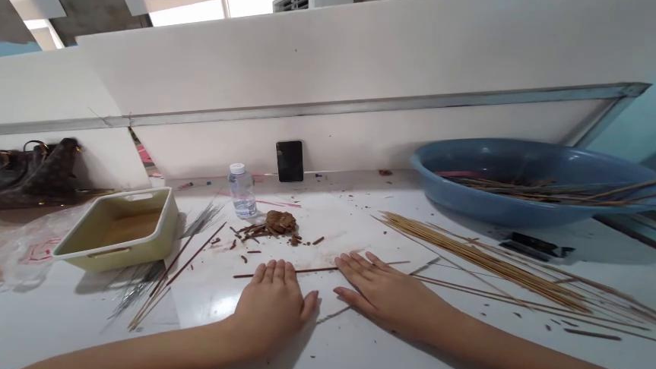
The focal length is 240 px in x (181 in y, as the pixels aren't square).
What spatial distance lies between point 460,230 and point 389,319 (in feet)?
1.11

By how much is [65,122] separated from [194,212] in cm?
50.7

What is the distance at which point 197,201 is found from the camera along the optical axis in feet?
2.06

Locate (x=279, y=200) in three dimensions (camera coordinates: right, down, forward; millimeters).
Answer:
(-133, 59, 640)

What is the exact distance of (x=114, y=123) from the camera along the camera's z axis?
546mm

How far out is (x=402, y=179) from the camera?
0.80 metres

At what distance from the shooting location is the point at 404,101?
66.8cm

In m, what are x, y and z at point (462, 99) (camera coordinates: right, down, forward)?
(0.300, -0.263, 0.688)

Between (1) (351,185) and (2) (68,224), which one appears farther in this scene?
(1) (351,185)

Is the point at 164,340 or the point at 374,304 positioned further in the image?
the point at 374,304

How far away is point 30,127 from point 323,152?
894 millimetres

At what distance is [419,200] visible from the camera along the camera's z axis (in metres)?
0.70

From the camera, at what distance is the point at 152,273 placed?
36.8 centimetres

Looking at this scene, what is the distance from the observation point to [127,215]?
49.6 centimetres

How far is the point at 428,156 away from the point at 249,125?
52.1 cm

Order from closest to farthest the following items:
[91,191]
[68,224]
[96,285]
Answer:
[96,285] → [68,224] → [91,191]

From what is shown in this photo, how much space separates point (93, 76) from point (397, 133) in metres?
0.80

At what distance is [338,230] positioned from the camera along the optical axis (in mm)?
536

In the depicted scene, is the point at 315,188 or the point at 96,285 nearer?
the point at 96,285

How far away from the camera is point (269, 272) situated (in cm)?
38.3

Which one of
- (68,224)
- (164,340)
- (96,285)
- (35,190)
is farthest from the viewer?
(35,190)

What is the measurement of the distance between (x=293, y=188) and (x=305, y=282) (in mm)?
391

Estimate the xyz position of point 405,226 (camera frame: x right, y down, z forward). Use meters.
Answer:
(0.163, 0.124, 0.583)
